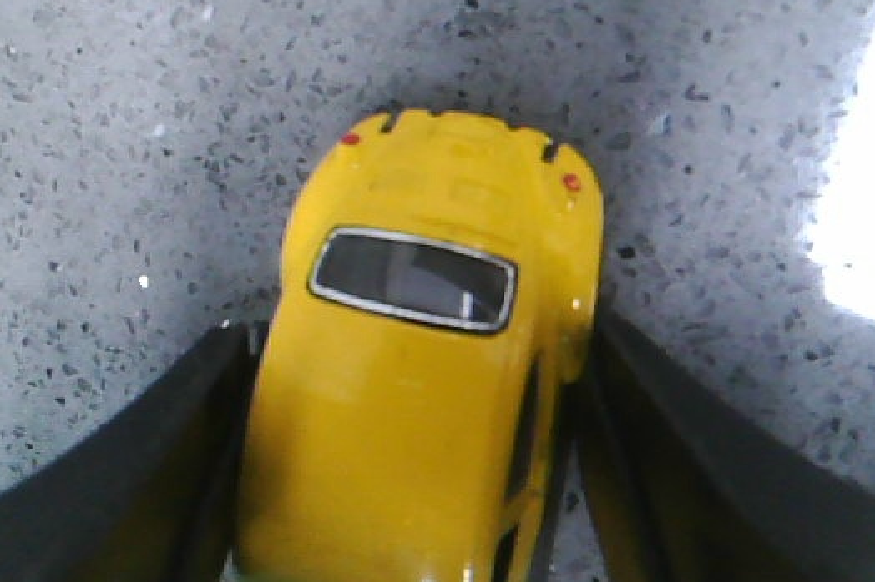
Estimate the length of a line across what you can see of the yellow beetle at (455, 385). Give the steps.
Real size ≈ 4.0 cm
Edges: (265, 354), (558, 402)
Apparent size = √((558 - 265)² + (402 - 354)²) = 297 px
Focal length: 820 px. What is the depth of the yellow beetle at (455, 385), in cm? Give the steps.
Distance from the camera = focal length · real size / apparent size = 820 · 4.0 / 297 = 11.0 cm
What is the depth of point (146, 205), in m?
0.151
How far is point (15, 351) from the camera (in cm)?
16.3
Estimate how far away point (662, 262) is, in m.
0.124
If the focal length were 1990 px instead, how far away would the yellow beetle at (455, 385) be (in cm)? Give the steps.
Distance from the camera = focal length · real size / apparent size = 1990 · 4.0 / 297 = 26.8 cm
